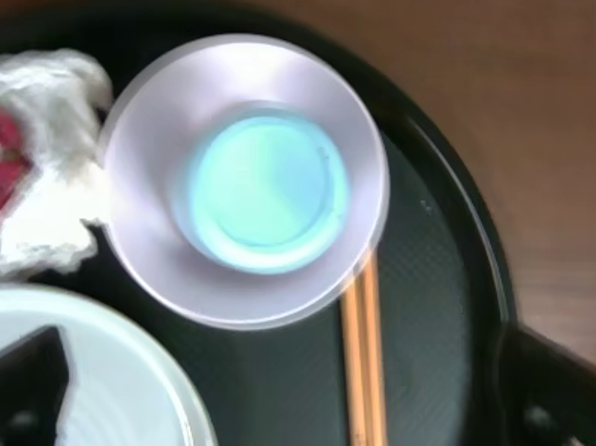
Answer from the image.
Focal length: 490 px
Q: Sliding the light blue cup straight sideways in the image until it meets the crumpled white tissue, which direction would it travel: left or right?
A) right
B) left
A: B
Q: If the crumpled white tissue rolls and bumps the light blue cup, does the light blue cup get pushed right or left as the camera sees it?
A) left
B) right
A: B
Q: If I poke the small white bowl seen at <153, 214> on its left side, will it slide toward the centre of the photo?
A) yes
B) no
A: A
